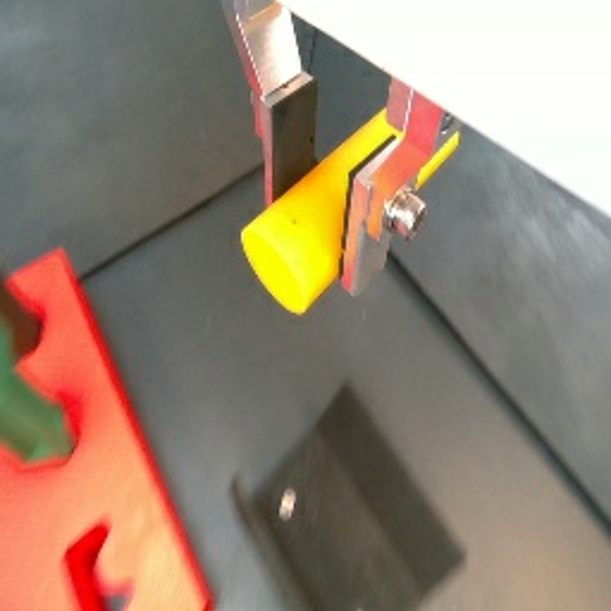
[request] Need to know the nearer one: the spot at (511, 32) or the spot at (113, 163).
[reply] The spot at (511, 32).
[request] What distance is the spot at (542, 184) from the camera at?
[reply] Roughly 12.3 inches.
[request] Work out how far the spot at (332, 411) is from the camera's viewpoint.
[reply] Roughly 11.4 inches.
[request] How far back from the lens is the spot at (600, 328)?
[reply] Roughly 11.5 inches.
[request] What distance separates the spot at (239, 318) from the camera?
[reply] Roughly 13.4 inches.
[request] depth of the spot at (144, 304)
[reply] Roughly 13.3 inches.
